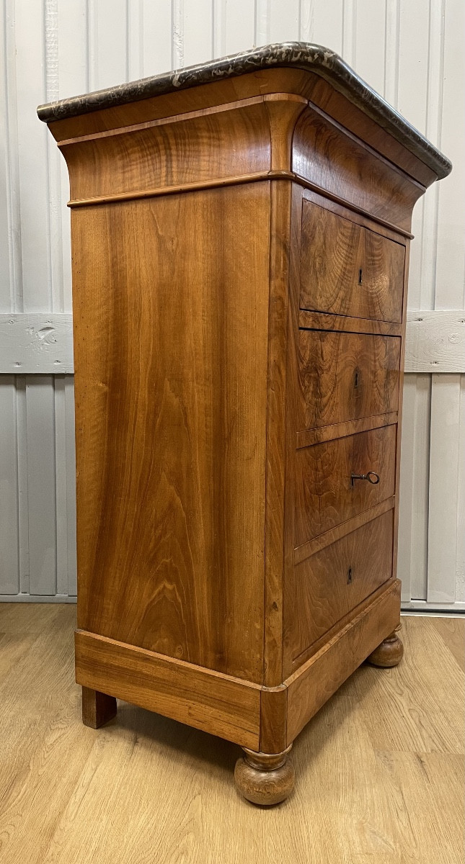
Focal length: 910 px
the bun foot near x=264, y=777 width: 8.0 cm
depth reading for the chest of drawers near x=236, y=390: 117.6 cm
